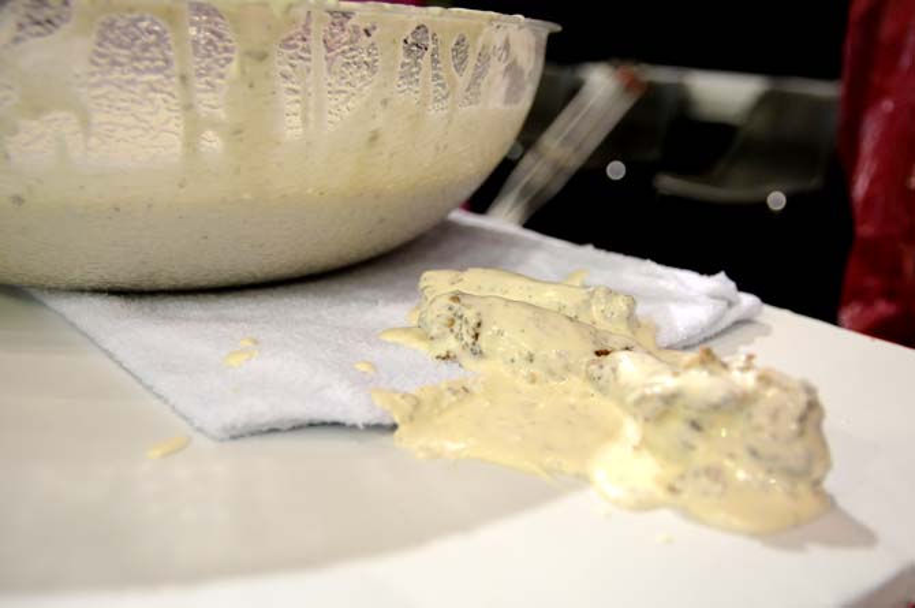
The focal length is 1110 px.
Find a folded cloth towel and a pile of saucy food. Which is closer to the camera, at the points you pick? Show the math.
Folded cloth towel: pixel (348, 327), depth ≈ 53.5 cm
Pile of saucy food: pixel (607, 405), depth ≈ 46.4 cm
Comparison: 46.4 < 53.5
Closer to the camera: pile of saucy food
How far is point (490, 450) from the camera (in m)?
0.440
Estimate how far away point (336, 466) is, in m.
0.431
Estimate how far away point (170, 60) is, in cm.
46.8
